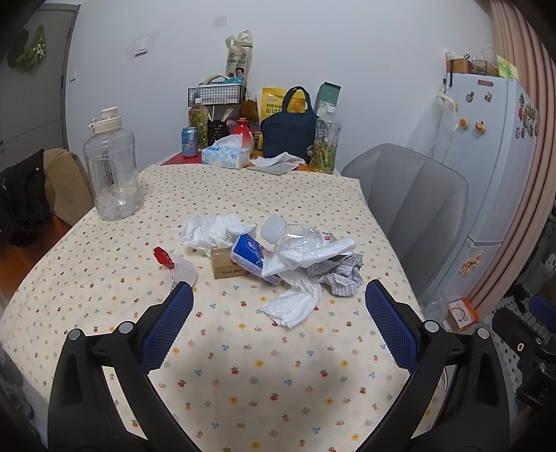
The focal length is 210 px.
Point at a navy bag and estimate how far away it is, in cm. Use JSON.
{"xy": [288, 132], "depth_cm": 72.0}
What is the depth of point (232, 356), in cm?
18.4
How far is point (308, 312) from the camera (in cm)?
21.6
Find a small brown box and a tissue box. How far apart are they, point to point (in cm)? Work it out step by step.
Small brown box: at (222, 266), depth ≈ 26.2 cm
Tissue box: at (246, 253), depth ≈ 25.7 cm
Difference across the image ≈ 3.6 cm
Depth difference = 26.2 - 25.7 = 0.5 cm
Straight-line distance = √(difference across the image² + depth difference²) = √(3.6² + 0.5²) = 3.6 cm
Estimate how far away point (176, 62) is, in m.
0.807
